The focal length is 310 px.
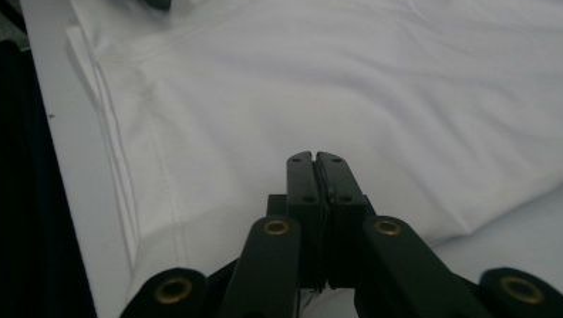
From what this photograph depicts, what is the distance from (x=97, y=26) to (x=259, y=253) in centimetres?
16.6

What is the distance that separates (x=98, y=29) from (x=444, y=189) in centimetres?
18.6

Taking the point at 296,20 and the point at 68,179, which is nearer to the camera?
the point at 68,179

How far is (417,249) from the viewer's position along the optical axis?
6.2cm

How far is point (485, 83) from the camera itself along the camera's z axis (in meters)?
0.151

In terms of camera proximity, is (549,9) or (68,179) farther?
(549,9)

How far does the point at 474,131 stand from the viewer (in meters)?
0.135

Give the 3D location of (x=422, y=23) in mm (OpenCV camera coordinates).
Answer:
(81, -78, 174)

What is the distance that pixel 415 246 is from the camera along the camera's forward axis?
0.206ft

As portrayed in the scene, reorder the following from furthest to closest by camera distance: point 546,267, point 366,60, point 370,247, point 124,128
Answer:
point 366,60, point 124,128, point 546,267, point 370,247

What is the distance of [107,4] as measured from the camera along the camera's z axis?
176mm

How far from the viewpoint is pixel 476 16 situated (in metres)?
0.178

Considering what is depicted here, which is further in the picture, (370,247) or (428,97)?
(428,97)

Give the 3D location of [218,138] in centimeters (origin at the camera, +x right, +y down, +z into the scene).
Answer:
(-2.7, -0.9, 13.2)

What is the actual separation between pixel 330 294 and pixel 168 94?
0.113 metres

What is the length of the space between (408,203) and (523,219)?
0.056 m

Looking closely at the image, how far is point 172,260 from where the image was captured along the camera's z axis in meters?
0.089

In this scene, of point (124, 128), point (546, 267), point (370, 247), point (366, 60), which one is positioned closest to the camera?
point (370, 247)

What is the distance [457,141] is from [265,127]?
0.083 meters

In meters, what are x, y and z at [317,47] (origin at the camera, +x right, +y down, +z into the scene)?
(0.019, -0.059, 0.162)

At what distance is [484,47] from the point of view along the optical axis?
164mm

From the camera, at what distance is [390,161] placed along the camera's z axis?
124 millimetres

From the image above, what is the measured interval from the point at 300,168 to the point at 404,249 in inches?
1.54
